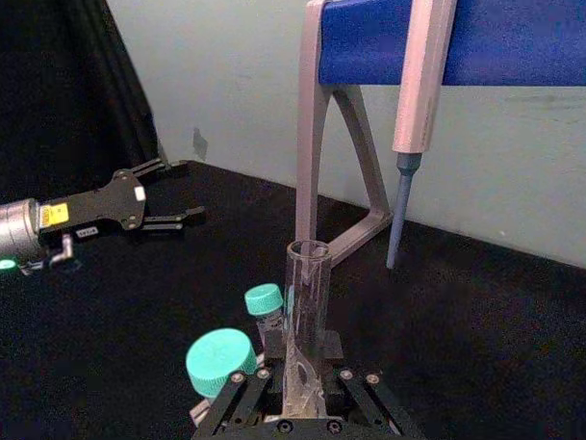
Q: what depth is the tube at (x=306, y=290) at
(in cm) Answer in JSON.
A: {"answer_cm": 13.4}
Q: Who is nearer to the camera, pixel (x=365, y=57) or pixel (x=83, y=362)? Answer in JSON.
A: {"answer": "pixel (x=365, y=57)"}
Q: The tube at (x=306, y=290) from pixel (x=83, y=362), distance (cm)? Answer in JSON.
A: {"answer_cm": 33.5}
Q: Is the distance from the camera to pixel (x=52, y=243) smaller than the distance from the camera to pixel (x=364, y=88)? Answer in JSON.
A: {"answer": true}
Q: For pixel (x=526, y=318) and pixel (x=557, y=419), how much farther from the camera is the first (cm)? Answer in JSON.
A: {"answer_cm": 7.6}
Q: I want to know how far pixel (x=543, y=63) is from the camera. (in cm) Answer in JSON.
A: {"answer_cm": 22.4}
